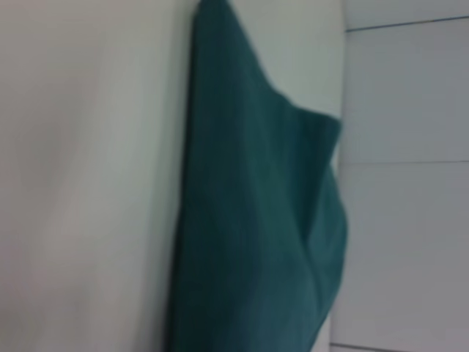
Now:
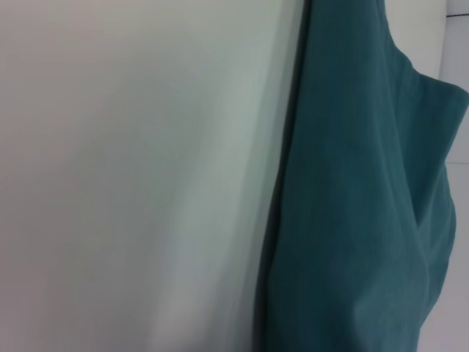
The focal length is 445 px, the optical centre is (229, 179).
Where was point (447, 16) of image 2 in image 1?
[346, 31]
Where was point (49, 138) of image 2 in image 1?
out of view
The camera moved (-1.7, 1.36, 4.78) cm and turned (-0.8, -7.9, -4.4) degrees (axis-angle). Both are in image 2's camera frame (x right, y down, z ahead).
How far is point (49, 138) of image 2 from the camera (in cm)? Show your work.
Match in image 1: out of view, so can't triangulate
Estimated depth ≈ 9.0 cm
